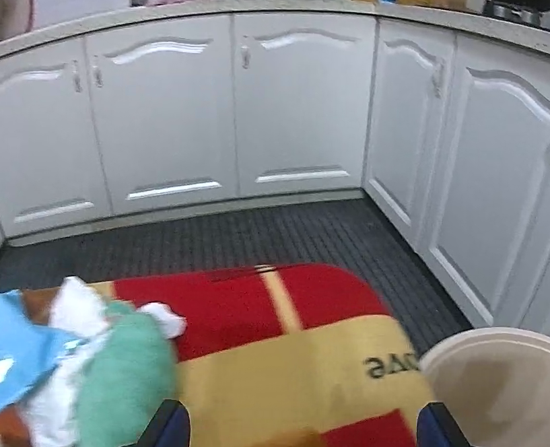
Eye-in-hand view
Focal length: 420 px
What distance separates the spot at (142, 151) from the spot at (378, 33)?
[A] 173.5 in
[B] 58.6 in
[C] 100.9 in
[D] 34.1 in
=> D
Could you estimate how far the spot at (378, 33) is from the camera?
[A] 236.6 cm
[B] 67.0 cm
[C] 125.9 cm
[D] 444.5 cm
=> C
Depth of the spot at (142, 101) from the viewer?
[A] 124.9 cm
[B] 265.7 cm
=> A
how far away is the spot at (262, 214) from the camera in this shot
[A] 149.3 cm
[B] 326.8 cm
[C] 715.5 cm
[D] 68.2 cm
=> A
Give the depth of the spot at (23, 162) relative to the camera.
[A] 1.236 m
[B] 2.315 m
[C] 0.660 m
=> A
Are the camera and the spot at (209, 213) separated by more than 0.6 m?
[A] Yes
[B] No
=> A
